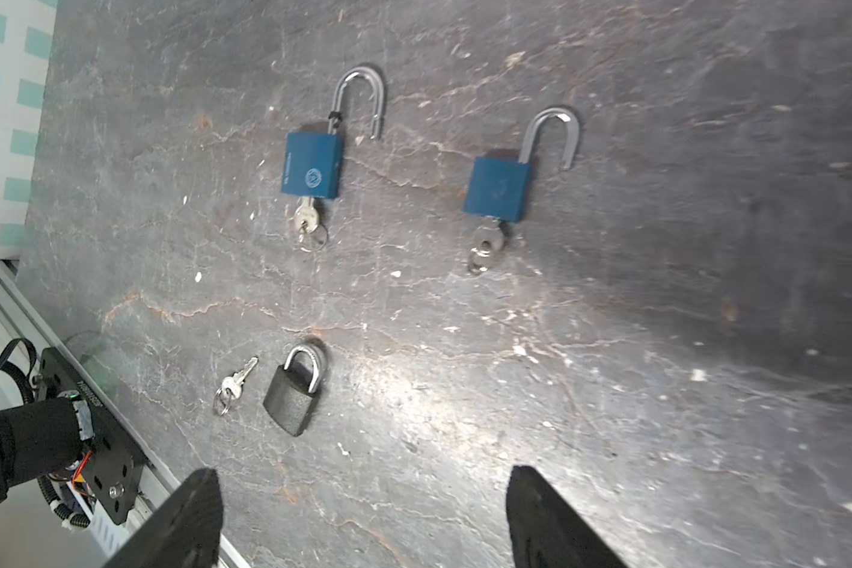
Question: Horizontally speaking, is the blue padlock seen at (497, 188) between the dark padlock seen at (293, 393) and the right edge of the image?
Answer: Yes

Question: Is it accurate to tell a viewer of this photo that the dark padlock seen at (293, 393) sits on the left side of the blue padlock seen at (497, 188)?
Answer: Yes

